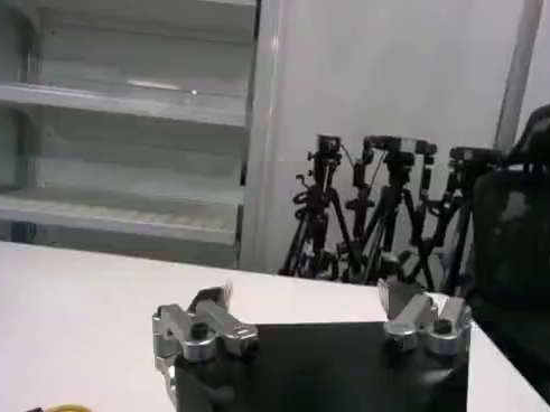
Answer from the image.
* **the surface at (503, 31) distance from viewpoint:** 151.1 centimeters
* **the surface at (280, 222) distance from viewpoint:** 167.0 centimeters
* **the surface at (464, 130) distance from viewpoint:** 160.8 centimeters
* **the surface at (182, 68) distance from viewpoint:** 147.8 centimeters
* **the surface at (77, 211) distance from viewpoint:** 123.5 centimeters
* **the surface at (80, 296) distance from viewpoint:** 53.9 centimeters
